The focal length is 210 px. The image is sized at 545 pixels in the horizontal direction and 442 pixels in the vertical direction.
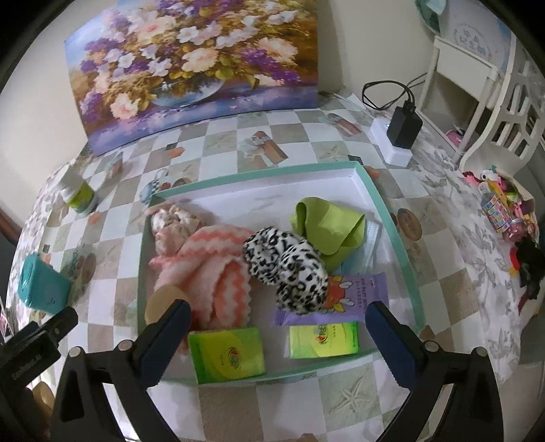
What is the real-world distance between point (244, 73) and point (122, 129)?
316 mm

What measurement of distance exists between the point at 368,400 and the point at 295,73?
0.55 meters

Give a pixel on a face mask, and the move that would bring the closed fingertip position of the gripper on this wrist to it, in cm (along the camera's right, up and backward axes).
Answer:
(370, 245), offset (10.1, 3.0, -8.3)

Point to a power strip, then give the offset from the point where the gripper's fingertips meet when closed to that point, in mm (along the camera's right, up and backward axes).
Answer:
[400,157], offset (213, 179, -166)

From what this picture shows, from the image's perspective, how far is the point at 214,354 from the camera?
0.486 feet

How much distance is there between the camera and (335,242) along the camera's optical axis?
0.19m

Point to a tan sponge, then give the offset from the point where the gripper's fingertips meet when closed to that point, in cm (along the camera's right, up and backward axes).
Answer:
(164, 299), offset (-10.2, -1.8, -3.5)

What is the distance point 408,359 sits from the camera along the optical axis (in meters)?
0.06

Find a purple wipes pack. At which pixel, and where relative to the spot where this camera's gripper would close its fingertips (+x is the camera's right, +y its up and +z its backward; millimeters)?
(358, 292), offset (68, -9, -35)

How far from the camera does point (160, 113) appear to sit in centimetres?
35.3

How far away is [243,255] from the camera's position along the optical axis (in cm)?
19.1

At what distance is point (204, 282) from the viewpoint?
7.29 inches

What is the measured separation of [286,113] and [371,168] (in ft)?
0.71

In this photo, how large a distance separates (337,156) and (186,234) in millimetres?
255

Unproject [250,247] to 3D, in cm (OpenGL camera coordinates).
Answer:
(-2.2, -0.6, -18.0)

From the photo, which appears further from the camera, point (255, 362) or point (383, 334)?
point (255, 362)

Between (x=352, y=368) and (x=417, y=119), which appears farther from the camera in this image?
(x=417, y=119)

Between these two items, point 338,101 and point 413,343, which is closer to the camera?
point 413,343

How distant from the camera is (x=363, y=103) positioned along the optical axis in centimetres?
38.9

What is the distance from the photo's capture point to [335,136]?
33.6cm

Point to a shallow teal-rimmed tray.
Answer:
(385, 204)

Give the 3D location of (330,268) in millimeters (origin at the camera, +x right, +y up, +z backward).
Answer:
(52, -27, -194)

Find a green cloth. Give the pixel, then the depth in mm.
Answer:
(327, 228), 196 mm
